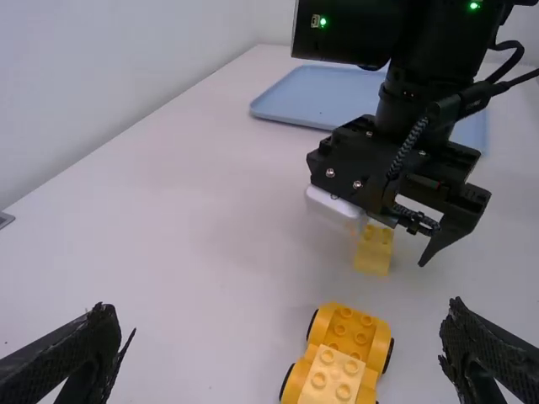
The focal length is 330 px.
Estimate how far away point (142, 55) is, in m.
0.568
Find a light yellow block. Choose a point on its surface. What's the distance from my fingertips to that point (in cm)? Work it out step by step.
Where the fingertips would meet: at (278, 324), depth ≈ 9.5 cm
Light yellow block: at (375, 244), depth ≈ 31.0 cm
Forward = object depth − fingertip depth = 31.0 − 9.5 = 21.5 cm
Right of the fingertips ≈ 9.2 cm
Down from the fingertips ≈ 0.3 cm
Distance = √(forward² + right² + down²) = √(21.5² + 9.2² + 0.3²) = 23.4 cm
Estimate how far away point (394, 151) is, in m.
0.225
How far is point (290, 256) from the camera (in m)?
0.331
